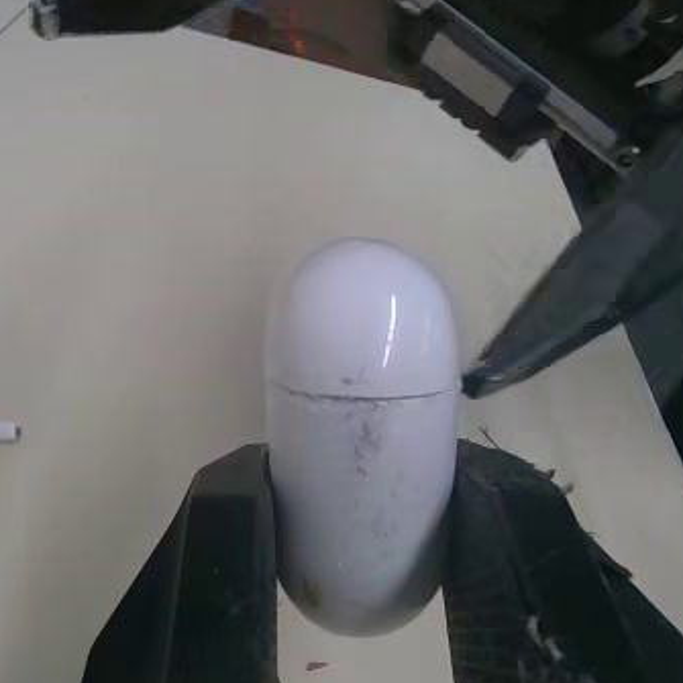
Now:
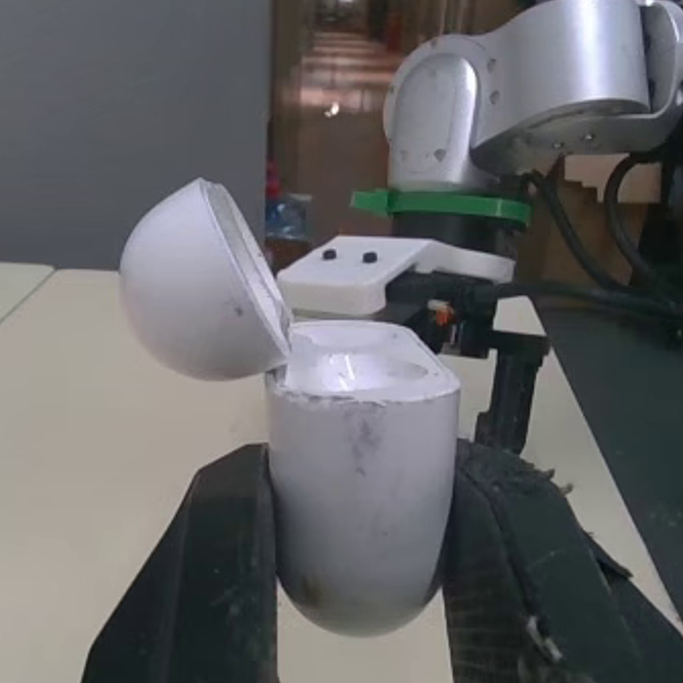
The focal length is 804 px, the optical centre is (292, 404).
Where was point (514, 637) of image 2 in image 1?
on the gripper
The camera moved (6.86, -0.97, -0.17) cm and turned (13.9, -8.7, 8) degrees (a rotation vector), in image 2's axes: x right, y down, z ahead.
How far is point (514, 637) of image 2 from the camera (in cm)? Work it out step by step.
In image 1: it moves with the camera, so can't triangulate
Depth by eye ≈ 6.6 cm
